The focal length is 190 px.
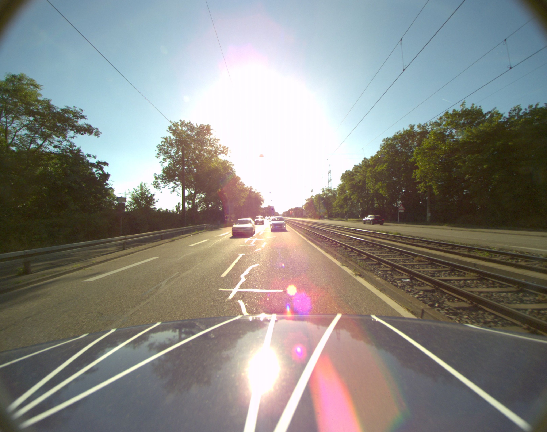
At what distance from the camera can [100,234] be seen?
12.2 metres

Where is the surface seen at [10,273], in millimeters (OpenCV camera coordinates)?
(-7968, 1674, 5789)

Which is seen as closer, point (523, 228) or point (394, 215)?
point (523, 228)

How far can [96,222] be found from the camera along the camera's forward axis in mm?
12131

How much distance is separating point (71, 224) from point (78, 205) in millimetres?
6092

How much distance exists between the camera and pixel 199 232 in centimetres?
2103

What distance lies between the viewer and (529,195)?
1694 centimetres

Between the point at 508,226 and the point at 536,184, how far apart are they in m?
4.30

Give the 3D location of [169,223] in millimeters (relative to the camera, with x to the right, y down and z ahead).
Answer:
(-11656, 545, 21374)

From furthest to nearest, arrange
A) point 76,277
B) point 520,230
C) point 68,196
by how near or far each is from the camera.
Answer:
point 520,230
point 68,196
point 76,277

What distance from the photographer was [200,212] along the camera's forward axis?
40118 millimetres

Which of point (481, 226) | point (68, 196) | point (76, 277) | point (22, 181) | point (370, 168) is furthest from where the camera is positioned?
point (370, 168)

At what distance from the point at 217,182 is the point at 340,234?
87.9ft

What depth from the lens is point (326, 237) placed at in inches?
565

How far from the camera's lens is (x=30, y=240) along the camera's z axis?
8.47 metres

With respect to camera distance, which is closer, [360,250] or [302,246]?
[360,250]

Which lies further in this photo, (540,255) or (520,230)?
(520,230)

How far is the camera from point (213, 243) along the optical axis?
41.1ft

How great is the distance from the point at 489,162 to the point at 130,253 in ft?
98.9

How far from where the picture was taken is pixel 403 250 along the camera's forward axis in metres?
7.93

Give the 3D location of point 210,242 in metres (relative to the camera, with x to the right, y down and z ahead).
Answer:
(-4.34, 1.64, 13.04)

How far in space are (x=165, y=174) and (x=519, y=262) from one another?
32967 mm

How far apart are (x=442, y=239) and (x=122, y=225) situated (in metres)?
22.4
